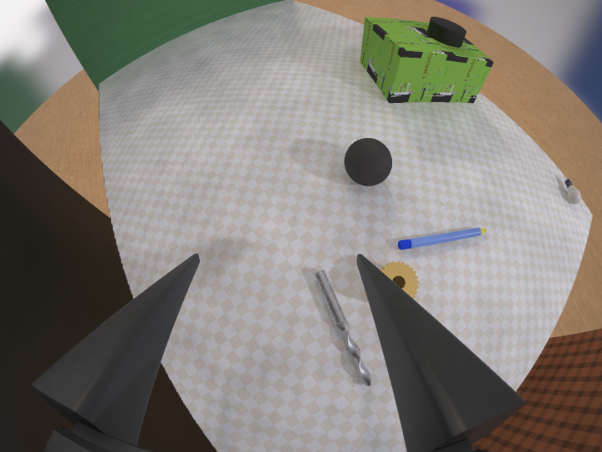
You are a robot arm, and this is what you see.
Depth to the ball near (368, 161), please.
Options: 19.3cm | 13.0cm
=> 19.3cm
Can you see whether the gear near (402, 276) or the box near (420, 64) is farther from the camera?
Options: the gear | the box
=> the box
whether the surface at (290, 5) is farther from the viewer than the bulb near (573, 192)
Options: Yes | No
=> Yes
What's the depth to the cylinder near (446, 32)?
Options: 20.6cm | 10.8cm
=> 20.6cm
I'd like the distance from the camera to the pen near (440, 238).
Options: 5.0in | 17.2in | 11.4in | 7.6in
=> 7.6in
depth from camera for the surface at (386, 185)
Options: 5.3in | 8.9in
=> 8.9in
